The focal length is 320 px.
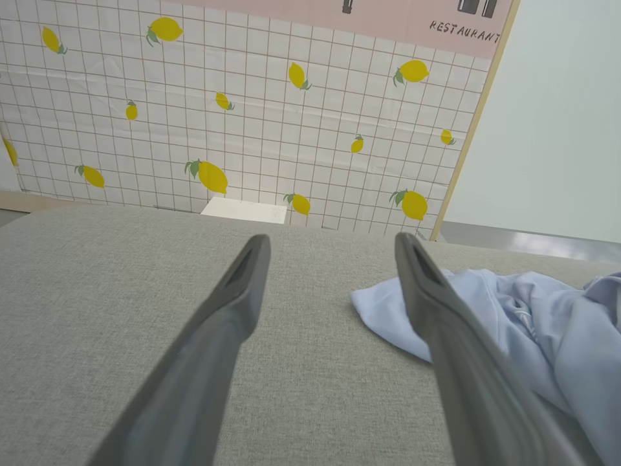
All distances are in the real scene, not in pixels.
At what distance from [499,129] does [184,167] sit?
0.986 meters

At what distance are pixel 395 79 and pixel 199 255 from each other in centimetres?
66.6

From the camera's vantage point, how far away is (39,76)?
2.471 ft

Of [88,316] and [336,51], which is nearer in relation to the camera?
[88,316]

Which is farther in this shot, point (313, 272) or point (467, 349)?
point (313, 272)

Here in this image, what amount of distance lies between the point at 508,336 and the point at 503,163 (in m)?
1.012

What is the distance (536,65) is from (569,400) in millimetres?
1052

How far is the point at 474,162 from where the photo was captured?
1.046 meters

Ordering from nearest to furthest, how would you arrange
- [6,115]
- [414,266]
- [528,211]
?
[414,266] → [6,115] → [528,211]

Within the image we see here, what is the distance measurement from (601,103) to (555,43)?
271 mm

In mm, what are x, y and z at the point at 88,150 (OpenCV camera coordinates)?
(-605, -226, 853)

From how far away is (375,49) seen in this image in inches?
28.23

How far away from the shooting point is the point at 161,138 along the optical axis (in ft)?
2.729

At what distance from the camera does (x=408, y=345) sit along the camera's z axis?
242 mm

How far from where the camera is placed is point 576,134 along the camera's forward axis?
3.249ft

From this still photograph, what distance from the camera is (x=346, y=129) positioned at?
0.812m

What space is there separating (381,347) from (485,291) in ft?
0.386

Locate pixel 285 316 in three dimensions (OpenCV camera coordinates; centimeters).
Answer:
(-2.0, 6.9, 26.5)

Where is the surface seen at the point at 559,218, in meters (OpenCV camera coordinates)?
(0.956, -0.056, 1.156)

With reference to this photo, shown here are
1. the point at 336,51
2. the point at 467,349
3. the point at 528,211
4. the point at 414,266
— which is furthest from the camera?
the point at 528,211

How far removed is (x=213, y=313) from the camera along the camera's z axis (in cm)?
7.7

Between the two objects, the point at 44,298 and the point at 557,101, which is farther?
the point at 557,101

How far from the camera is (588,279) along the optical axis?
0.393 meters
